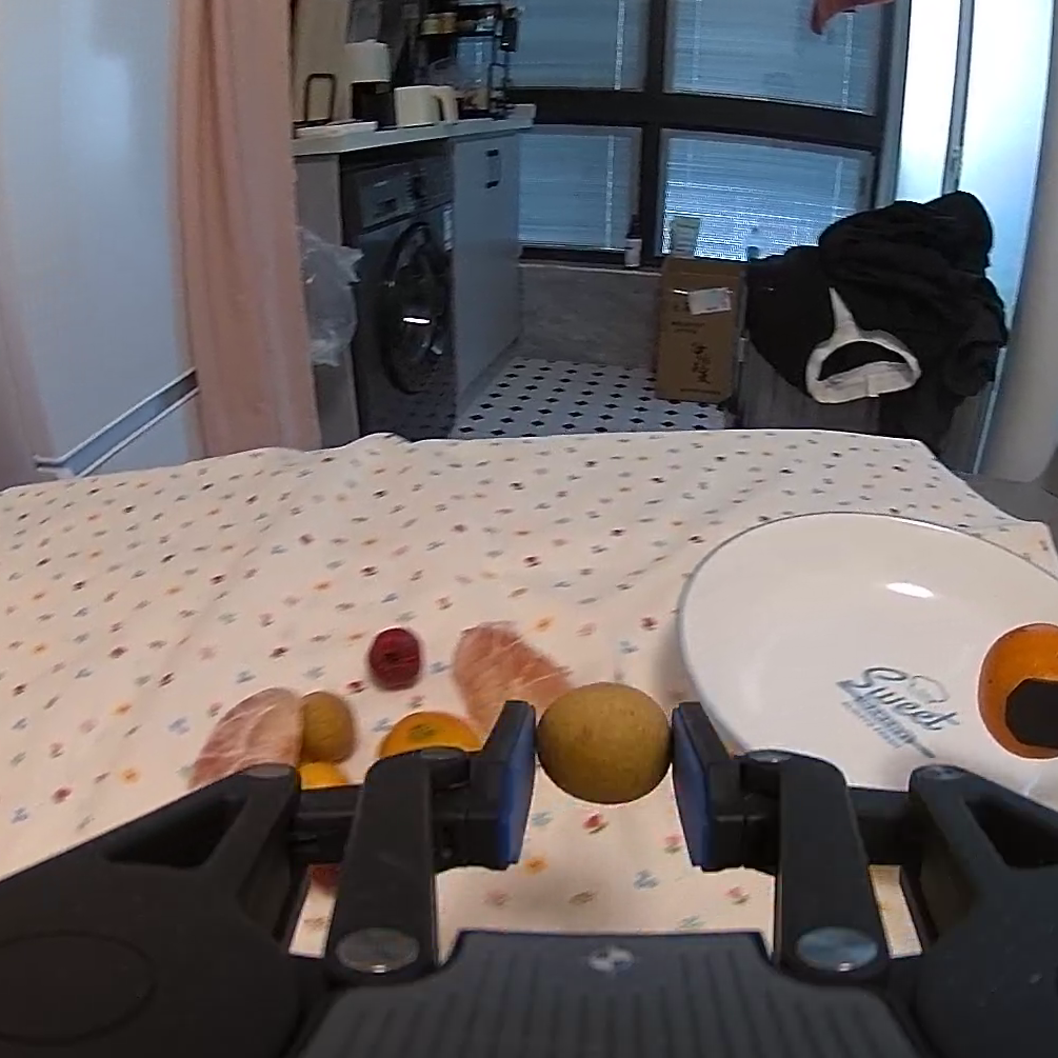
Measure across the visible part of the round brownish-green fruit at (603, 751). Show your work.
True size ~ 2.4 cm
Endpoints: (603, 682), (603, 804)
Size in pixels = 804 - 682 = 122 px
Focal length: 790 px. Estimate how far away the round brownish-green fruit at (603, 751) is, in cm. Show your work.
Distance from the camera = focal length * true size / size in pixels = 790 * 2.4 / 122 = 15.5 cm
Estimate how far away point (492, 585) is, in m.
0.382
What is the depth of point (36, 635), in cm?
32.1
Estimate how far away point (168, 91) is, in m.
0.853
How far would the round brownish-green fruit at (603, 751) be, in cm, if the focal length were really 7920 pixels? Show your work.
Distance from the camera = focal length * true size / size in pixels = 7920 * 2.4 / 122 = 155.8 cm
